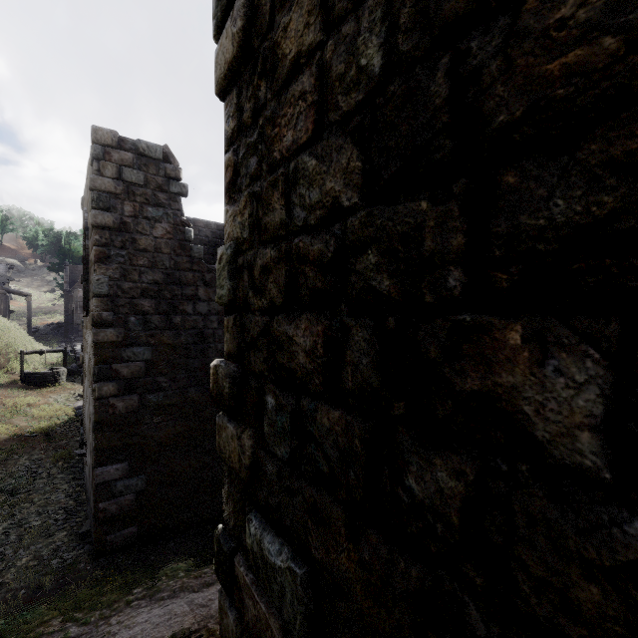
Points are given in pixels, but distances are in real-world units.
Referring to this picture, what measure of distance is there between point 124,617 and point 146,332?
19.3 feet

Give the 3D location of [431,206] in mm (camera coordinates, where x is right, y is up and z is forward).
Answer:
(362, 362, 1028)

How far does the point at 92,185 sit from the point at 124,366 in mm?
4439

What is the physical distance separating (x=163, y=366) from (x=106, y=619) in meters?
5.11

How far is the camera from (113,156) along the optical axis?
792 cm

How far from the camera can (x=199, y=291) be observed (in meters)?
9.27

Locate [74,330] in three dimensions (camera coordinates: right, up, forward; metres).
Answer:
(-26.13, -1.22, 34.06)

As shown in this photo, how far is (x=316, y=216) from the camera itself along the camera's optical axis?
1.52 m

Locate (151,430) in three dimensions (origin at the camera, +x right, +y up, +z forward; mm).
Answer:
(-4459, -2951, 8469)

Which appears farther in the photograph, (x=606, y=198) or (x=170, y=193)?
(x=170, y=193)

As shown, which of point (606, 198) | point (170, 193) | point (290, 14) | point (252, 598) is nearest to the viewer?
point (606, 198)

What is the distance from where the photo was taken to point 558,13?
0.76 meters

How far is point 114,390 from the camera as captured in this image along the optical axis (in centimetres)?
791

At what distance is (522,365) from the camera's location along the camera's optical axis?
817 mm

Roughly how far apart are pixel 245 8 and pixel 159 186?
7716 mm

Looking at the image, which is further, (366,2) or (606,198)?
(366,2)

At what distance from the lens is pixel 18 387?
17.2m

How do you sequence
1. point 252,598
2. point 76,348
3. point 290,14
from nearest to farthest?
point 290,14
point 252,598
point 76,348

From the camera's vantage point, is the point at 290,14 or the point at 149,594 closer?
the point at 290,14

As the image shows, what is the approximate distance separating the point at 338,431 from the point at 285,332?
607mm

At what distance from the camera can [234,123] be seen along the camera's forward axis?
2.30 meters

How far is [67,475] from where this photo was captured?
11562 mm

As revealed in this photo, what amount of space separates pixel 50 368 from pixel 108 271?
63.9ft
